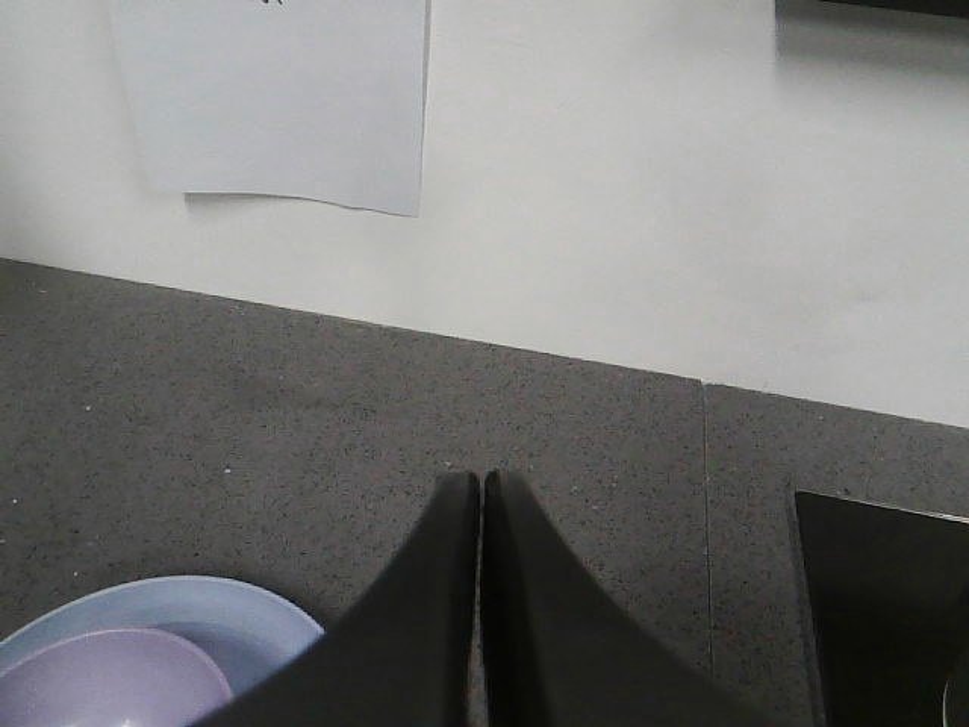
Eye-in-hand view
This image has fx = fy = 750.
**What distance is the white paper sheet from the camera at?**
I'd say 52.0 cm.

